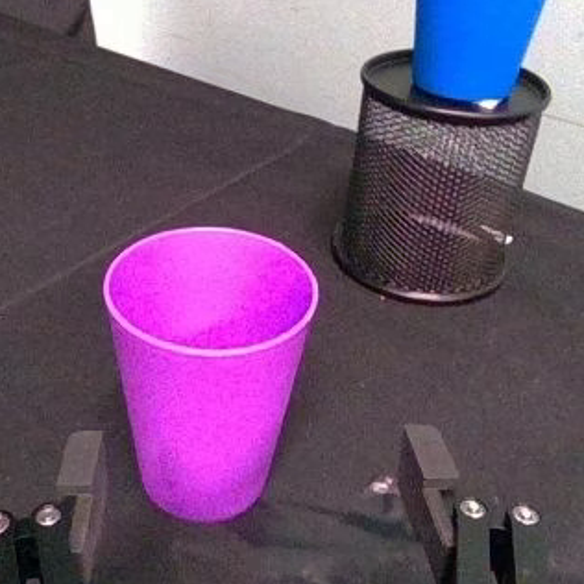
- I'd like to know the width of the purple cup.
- Approximately 0.054m.
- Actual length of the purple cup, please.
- Approximately 0.095m.
